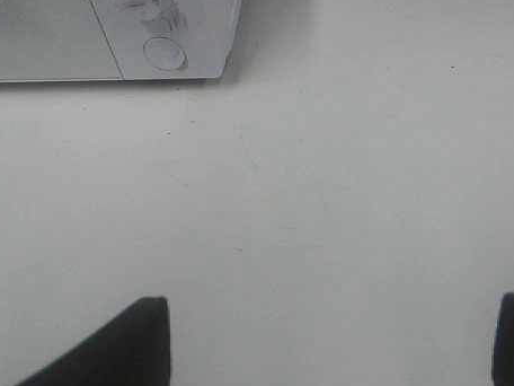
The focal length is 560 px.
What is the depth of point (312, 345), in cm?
37.3
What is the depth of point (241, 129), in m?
0.505
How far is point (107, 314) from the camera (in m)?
0.395
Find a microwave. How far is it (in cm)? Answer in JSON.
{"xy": [65, 8], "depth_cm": 46.8}
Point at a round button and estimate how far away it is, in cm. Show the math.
Position in the image: (164, 52)
Edges: (144, 54), (184, 54)
Span in pixels = 184 - 144 = 40 px
Actual span: about 3.5 cm
Depth = focal length * actual span / span in pixels = 560 * 3.5 / 40 = 49.0 cm
